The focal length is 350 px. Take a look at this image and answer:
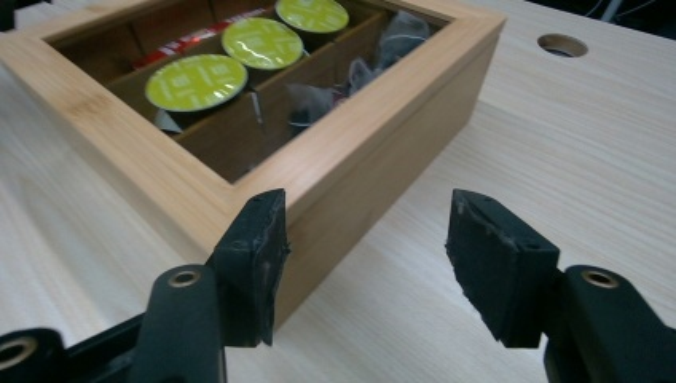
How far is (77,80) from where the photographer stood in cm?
17.9

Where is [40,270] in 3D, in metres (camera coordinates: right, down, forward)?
(-0.179, 0.048, 0.208)

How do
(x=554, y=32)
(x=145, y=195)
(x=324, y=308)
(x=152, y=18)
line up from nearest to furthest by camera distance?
1. (x=145, y=195)
2. (x=324, y=308)
3. (x=152, y=18)
4. (x=554, y=32)

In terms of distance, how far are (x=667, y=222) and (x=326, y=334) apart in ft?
0.76

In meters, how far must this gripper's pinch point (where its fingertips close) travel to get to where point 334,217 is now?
0.06

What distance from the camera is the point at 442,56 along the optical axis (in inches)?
7.61

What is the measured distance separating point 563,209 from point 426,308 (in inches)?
4.84

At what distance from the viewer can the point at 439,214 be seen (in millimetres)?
230

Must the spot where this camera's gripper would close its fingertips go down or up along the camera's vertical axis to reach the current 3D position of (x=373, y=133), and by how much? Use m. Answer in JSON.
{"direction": "up", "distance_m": 0.032}

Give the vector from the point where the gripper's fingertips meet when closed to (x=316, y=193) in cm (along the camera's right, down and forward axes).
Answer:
(-1.7, -0.5, 2.6)

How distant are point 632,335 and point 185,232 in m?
0.12

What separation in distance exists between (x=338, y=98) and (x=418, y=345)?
5.40 inches

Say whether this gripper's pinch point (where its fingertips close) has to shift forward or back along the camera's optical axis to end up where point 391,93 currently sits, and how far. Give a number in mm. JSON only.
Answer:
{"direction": "forward", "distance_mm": 58}

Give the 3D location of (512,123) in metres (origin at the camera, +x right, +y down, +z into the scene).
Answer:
(0.146, -0.056, 0.287)

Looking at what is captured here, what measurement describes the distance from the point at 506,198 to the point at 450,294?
0.09 m

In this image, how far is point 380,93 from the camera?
17.1cm

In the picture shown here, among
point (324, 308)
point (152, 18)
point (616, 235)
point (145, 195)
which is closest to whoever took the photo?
point (145, 195)

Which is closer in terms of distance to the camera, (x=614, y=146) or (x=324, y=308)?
(x=324, y=308)

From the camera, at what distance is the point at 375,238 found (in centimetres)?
21.8

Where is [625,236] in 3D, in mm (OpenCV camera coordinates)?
(183, 29, 218)

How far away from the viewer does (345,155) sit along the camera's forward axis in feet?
0.47

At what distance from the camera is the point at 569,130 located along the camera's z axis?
282mm

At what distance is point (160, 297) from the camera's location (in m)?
0.06

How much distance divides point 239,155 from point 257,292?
14.9 centimetres

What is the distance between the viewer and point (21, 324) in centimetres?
18.7

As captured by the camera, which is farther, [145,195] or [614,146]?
[614,146]

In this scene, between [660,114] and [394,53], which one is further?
[660,114]
